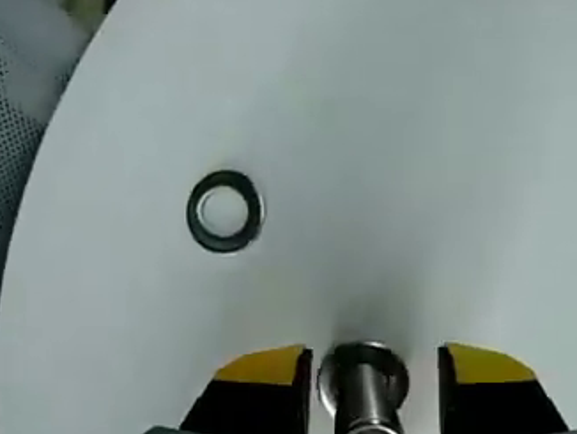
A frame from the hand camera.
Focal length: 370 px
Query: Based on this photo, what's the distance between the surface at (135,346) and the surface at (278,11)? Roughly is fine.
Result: 18cm
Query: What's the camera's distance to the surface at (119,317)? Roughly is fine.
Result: 17cm
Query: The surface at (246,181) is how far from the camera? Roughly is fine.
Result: 16cm
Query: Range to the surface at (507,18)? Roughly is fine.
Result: 15cm
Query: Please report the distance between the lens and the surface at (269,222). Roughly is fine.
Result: 16cm
